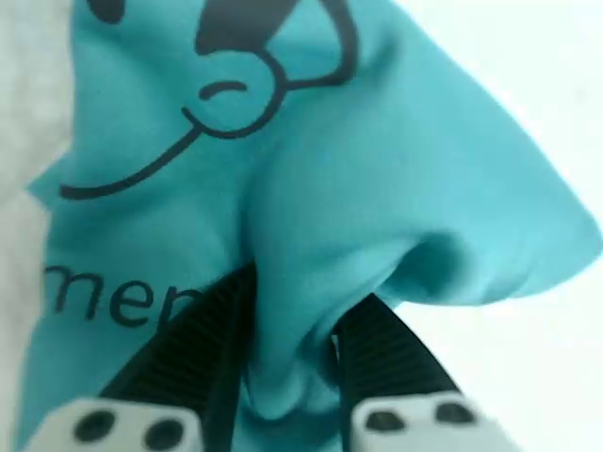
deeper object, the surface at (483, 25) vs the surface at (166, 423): the surface at (483, 25)
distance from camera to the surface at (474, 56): 0.111 m
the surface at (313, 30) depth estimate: 0.105 m
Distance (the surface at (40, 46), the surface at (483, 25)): 0.120 m
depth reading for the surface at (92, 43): 0.111 m
